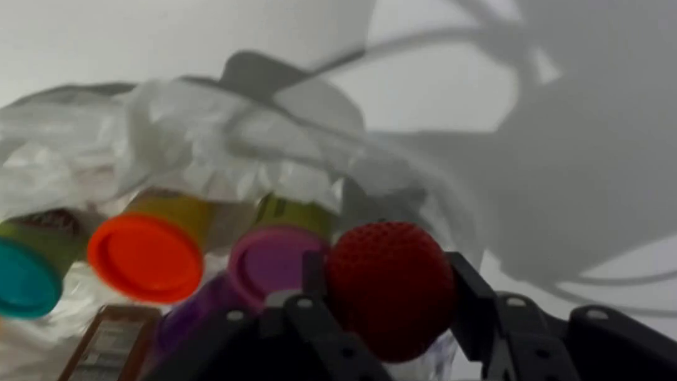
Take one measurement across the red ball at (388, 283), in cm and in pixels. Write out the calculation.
Physical span ~ 4.4 cm
Opposite edges: (341, 236), (439, 334)
Span in pixels = sqrt((439 - 341)**2 + (334 - 236)**2) = 139 px
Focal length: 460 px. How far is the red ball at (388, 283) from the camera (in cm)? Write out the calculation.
Distance from the camera = focal length * physical span / span in pixels = 460 * 4.4 / 139 = 14.6 cm
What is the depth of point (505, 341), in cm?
10.2
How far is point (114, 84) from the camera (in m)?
0.216
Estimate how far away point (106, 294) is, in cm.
29.3
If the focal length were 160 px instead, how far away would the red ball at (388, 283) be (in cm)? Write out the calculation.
Distance from the camera = focal length * physical span / span in pixels = 160 * 4.4 / 139 = 5.1 cm
